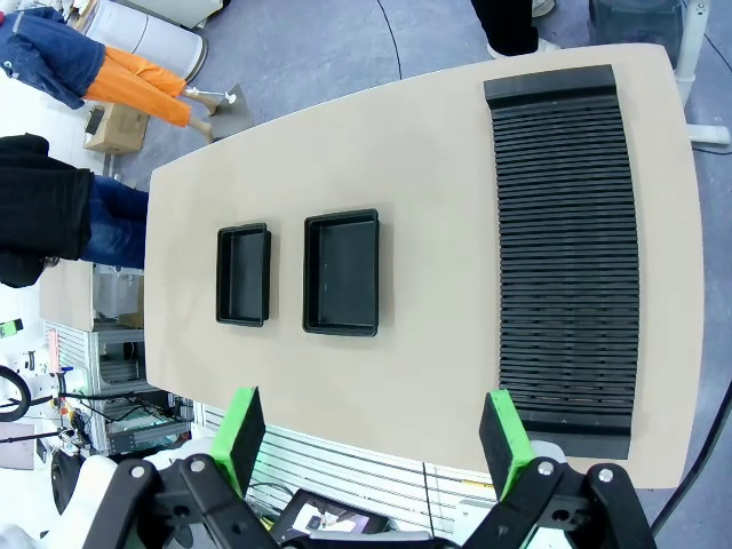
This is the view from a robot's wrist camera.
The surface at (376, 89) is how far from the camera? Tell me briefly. The range from the camera to the surface at (376, 89) is 25 in.
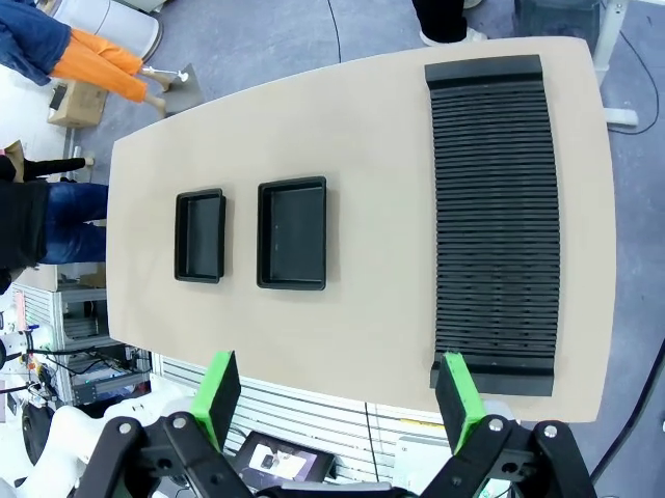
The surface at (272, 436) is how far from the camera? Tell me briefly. The range from the camera to the surface at (272, 436) is 34 in.
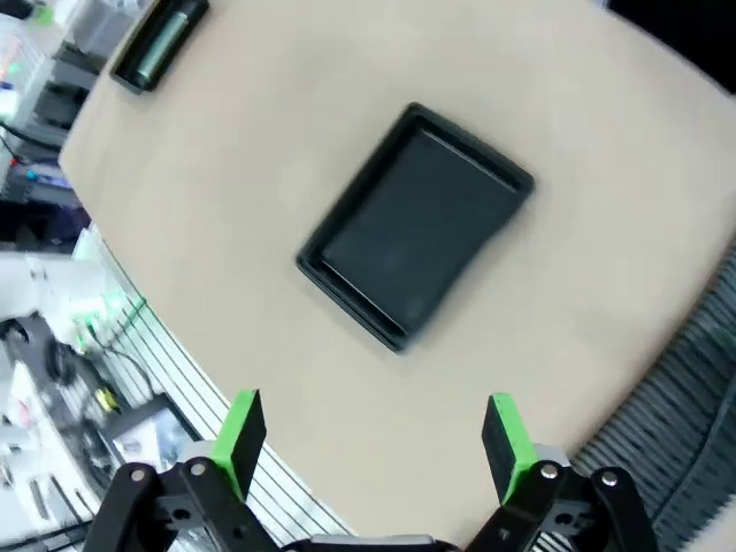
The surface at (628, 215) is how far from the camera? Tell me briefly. The range from the camera to the surface at (628, 215) is 12 in.
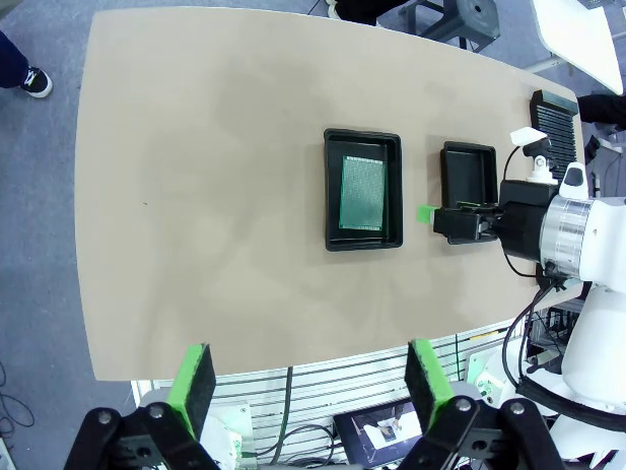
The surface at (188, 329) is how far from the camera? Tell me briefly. The range from the camera to the surface at (188, 329) is 21 in.
